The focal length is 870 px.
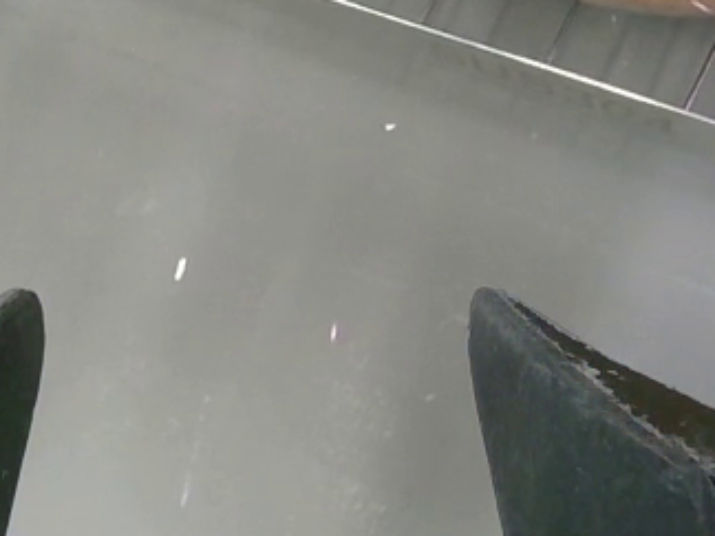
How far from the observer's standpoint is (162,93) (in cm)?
32.1

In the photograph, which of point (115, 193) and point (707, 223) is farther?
point (115, 193)

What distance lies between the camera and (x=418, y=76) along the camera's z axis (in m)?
0.30

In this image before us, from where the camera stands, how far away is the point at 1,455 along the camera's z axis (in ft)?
0.41

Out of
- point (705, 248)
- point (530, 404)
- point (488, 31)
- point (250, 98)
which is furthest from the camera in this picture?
point (250, 98)

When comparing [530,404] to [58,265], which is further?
[58,265]

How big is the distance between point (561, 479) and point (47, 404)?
248 mm

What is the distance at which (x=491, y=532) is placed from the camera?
0.27 metres

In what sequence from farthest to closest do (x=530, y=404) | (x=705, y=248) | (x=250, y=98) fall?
(x=250, y=98) > (x=705, y=248) > (x=530, y=404)

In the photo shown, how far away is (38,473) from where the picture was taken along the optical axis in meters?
0.31

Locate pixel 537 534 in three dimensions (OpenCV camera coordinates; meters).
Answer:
(0.023, 0.034, 0.118)

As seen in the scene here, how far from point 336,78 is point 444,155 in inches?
1.93

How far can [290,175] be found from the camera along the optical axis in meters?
0.30

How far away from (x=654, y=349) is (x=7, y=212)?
0.24 m

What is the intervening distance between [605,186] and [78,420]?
0.648 ft

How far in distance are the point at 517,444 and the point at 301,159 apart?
7.56 inches

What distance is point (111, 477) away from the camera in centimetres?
30.2

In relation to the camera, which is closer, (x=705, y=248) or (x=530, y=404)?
(x=530, y=404)

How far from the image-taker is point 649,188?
27.1 centimetres

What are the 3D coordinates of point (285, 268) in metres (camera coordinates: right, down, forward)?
(-0.025, 0.000, 0.297)

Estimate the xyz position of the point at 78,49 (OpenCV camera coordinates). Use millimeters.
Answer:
(-113, -88, 335)

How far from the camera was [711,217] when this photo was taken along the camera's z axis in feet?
0.87

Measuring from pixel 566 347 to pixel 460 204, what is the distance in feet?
0.56
